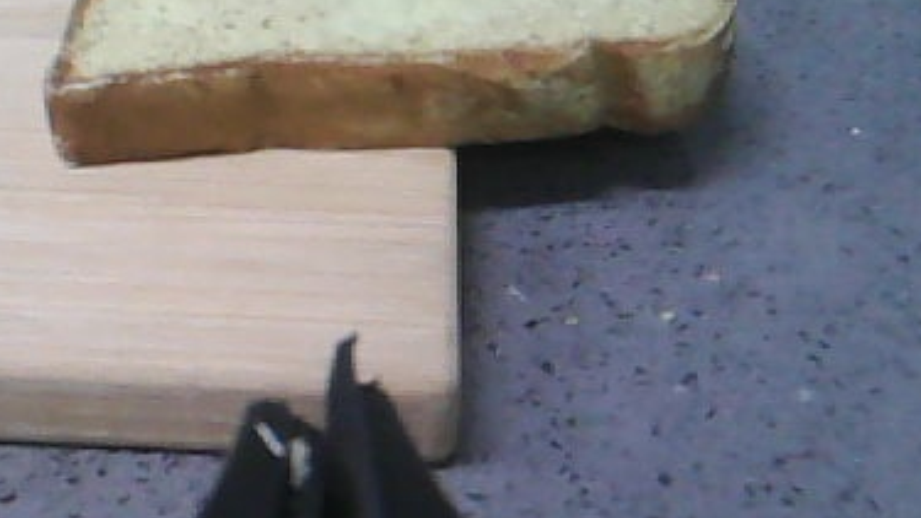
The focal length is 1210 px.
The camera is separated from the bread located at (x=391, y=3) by 256 mm.
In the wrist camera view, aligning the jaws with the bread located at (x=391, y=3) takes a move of 16 mm to the right and 12 mm up.
